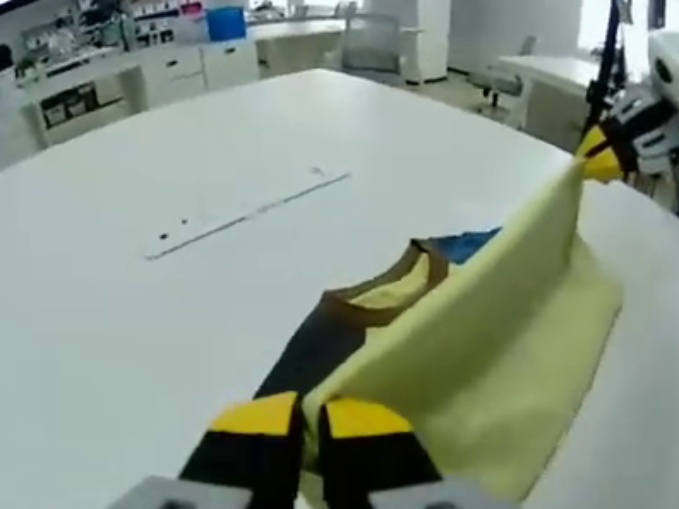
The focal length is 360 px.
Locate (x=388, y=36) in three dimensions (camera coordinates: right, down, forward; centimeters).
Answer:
(41.6, -168.1, 243.5)

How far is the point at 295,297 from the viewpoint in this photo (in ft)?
1.07

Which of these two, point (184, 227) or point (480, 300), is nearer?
point (480, 300)

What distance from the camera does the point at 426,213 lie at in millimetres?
435

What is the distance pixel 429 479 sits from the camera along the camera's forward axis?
0.223ft

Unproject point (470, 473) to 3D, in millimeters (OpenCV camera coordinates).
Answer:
(80, 128, 174)

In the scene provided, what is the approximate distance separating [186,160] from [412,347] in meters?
0.53

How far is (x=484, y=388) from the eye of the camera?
206mm

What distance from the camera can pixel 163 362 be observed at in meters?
0.26

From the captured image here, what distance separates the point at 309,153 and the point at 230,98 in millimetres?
418

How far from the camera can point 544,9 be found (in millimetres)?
3324

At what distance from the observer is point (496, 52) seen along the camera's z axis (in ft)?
13.59

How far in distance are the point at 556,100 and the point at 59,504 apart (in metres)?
2.92

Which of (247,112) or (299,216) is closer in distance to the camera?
(299,216)

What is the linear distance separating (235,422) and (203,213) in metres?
0.38

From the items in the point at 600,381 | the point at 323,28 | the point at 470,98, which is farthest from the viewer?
the point at 470,98

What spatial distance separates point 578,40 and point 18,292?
5.29m

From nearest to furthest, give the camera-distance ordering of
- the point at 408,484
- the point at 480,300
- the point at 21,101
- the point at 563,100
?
the point at 408,484, the point at 480,300, the point at 21,101, the point at 563,100

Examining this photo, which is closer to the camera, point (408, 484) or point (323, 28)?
point (408, 484)

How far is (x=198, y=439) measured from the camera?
8.43 inches

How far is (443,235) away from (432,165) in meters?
0.19

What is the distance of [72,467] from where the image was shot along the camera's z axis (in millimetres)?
175

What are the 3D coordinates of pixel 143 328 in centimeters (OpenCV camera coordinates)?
(-17.5, 6.8, 28.6)
